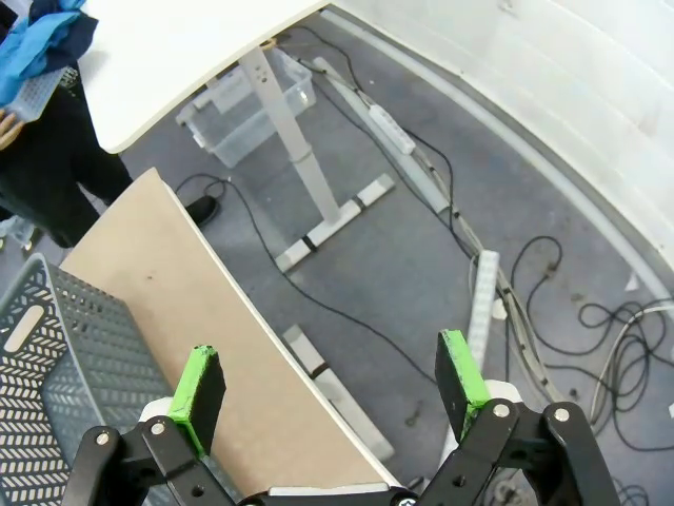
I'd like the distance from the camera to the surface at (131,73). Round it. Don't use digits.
fifty-five centimetres
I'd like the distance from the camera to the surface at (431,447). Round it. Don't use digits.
one hundred eight centimetres
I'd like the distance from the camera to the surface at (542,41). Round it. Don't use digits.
eighty-seven centimetres
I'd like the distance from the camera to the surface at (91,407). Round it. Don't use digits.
thirty-six centimetres
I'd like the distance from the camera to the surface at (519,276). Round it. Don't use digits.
one hundred seventeen centimetres
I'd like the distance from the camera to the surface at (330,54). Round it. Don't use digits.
one hundred sixty-seven centimetres
